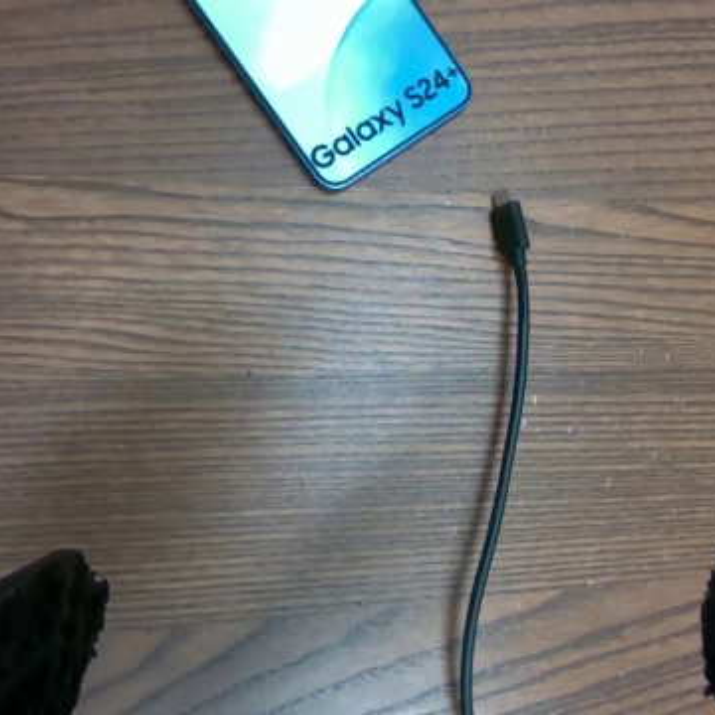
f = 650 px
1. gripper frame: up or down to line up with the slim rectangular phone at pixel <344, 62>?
up
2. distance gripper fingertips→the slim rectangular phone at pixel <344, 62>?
8.5 inches
